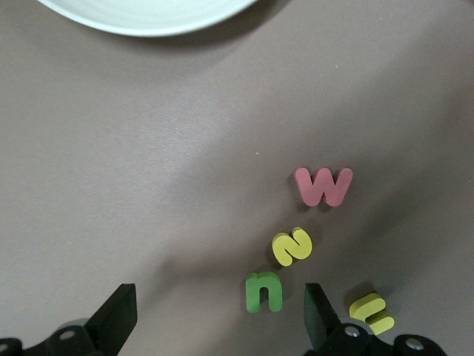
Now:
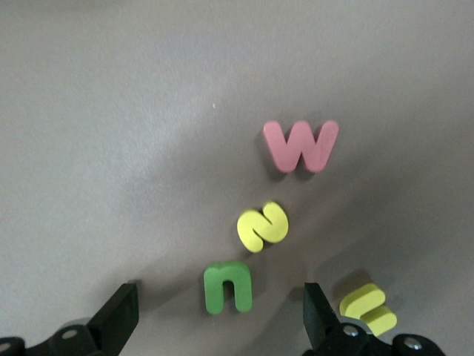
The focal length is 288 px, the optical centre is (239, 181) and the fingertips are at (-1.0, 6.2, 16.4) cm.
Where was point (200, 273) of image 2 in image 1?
[242, 281]
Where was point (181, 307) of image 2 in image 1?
[227, 306]
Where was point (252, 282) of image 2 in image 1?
[283, 289]
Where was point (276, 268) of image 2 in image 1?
[301, 278]
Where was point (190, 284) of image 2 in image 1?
[235, 289]
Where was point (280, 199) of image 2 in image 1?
[306, 226]
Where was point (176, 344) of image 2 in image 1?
[222, 335]
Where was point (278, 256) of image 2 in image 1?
[302, 270]
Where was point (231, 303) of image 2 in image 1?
[266, 305]
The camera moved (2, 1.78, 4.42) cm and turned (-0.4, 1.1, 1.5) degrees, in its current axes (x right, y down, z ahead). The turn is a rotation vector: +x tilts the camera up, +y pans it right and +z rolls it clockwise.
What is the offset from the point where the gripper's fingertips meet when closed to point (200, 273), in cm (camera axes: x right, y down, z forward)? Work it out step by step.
Match in image 1: (242, 281)
Lens distortion: small
Corrected for the turn = (242, 281) rotated by (0.4, -1.1, -1.5) degrees = (239, 279)
Disparity in x = 239 - 200 = 39 px
Pixels from centre = 239 - 239 = 0 px
Depth = (focal length * move right - pixels from centre * move ahead) / disparity = (288 * 2 - 0 * 4.42) / 39 = (576 - 0) / 39 = 576 / 39 = 14.8 cm
Right of the camera = (x - centre x) * depth / focal length = (200 - 239) * 14.8 / 288 = -2.0 cm
Down from the camera = (y - centre y) * depth / focal length = (273 - 181) * 14.8 / 288 = 4.7 cm
From the fingertips = (right, down, depth) - fingertips = (-2.0, 4.7, 14.8) - (-1.0, 6.2, 16.4) = (-1.0, -1.5, -1.6) cm
If I closed now, would that point be between the fingertips? maybe
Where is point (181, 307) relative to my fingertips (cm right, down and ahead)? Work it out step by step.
Match in image 1: (227, 306)
Lens distortion: small
Corrected for the turn = (227, 306) rotated by (0.4, -1.1, -1.5) degrees = (225, 304)
Disparity in x = 225 - 181 = 44 px
Pixels from centre = 225 - 239 = -14 px
Depth = (focal length * move right - pixels from centre * move ahead) / disparity = (288 * 2 - (-14) * 4.42) / 44 = (576 - (-61.88)) / 44 = 637.88 / 44 = 14.5 cm
Right of the camera = (x - centre x) * depth / focal length = (181 - 239) * 14.5 / 288 = -2.9 cm
Down from the camera = (y - centre y) * depth / focal length = (307 - 181) * 14.5 / 288 = 6.3 cm
From the fingertips = (right, down, depth) - fingertips = (-2.9, 6.3, 14.5) - (-1.0, 6.2, 16.4) = (-1.9, 0.1, -1.9) cm
If I closed now, would that point be between the fingertips? yes
